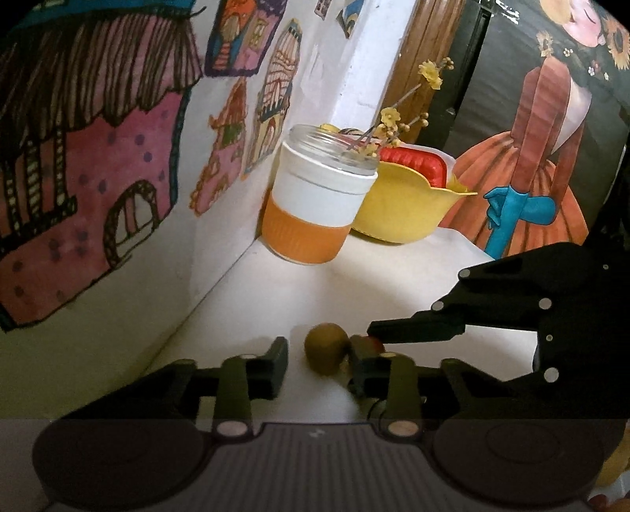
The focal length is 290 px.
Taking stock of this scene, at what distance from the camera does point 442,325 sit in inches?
5.81

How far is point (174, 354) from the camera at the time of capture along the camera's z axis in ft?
0.463

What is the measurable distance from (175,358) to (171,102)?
0.125m

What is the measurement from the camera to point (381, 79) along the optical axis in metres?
0.395

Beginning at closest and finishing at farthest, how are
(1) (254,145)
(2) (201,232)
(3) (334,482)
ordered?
1. (3) (334,482)
2. (2) (201,232)
3. (1) (254,145)

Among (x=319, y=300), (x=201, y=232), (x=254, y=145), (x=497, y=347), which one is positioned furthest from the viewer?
(x=497, y=347)

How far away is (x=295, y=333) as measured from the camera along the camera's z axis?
0.616ft

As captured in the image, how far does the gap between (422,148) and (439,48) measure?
0.242m

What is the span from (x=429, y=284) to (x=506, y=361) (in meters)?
0.120

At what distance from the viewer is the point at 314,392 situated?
15.5 cm

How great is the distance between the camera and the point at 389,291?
0.876 feet

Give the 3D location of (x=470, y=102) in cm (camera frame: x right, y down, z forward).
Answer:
(36.6, -40.7, 54.1)

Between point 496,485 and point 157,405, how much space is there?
0.081 metres

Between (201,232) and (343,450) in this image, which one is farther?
(201,232)

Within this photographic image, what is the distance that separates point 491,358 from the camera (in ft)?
0.753

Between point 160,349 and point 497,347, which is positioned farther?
point 497,347

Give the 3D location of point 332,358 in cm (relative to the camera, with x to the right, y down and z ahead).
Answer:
(0.8, 4.7, 15.8)

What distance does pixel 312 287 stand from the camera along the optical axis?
23.5cm

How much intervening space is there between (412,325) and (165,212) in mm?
137

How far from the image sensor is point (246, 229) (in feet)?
0.759

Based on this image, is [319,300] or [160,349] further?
[319,300]

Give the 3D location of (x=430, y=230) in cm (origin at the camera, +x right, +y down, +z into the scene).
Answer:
(14.1, -5.3, 34.2)

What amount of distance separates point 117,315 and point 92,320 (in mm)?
12
